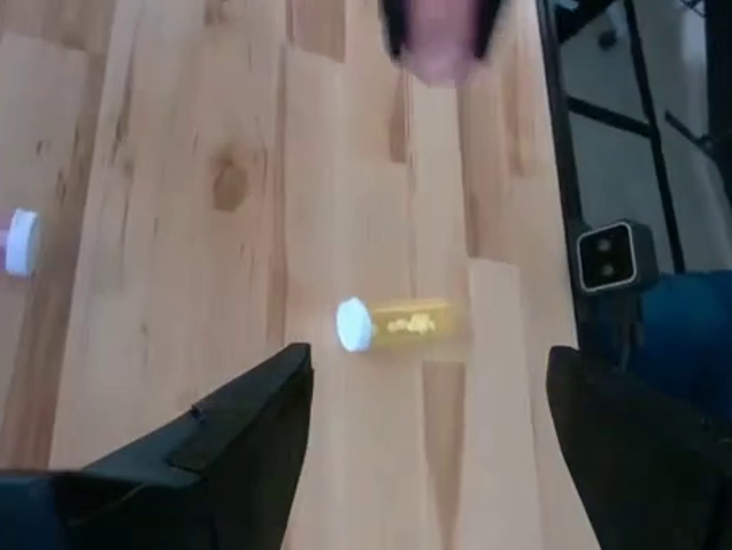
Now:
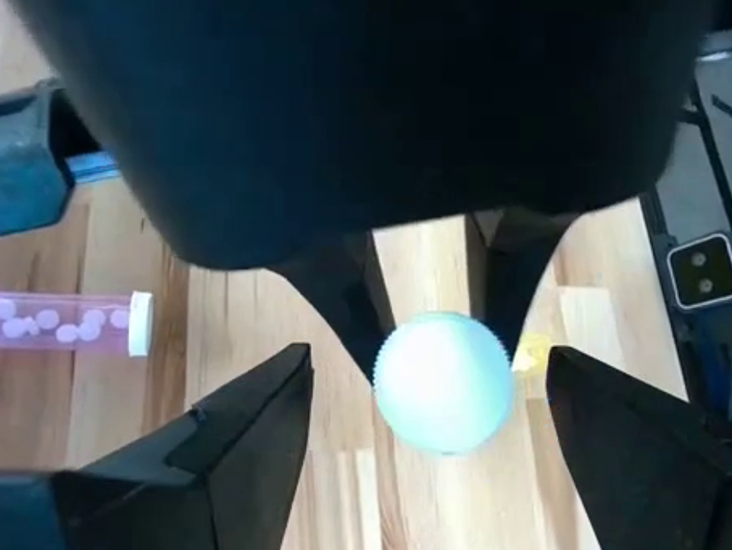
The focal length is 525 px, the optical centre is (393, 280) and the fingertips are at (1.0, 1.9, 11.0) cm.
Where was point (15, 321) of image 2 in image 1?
out of view
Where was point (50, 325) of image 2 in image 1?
out of view
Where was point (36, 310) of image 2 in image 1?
out of view
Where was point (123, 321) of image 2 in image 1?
[4, 239]
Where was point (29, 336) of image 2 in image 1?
out of view
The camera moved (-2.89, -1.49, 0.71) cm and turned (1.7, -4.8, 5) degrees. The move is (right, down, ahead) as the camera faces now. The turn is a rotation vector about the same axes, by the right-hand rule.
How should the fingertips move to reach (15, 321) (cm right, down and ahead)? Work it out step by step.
In image 1: out of view, so can't triangulate
Depth ≈ 20.8 cm
Right of the camera ≈ -15.2 cm
Down from the camera ≈ 1.7 cm
From the fingertips = (right, down, depth) − fingertips = (-15.2, 1.7, 20.8) − (1.0, 1.9, 11.0) = (-16.2, -0.2, 9.8) cm
If I closed now, would that point be between the fingertips? no
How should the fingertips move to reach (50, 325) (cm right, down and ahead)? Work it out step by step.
In image 1: out of view, so can't triangulate
Depth ≈ 21.5 cm
Right of the camera ≈ -14.2 cm
Down from the camera ≈ 1.9 cm
From the fingertips = (right, down, depth) − fingertips = (-14.2, 1.9, 21.5) − (1.0, 1.9, 11.0) = (-15.2, 0.0, 10.5) cm
If I closed now, would that point be between the fingertips? no
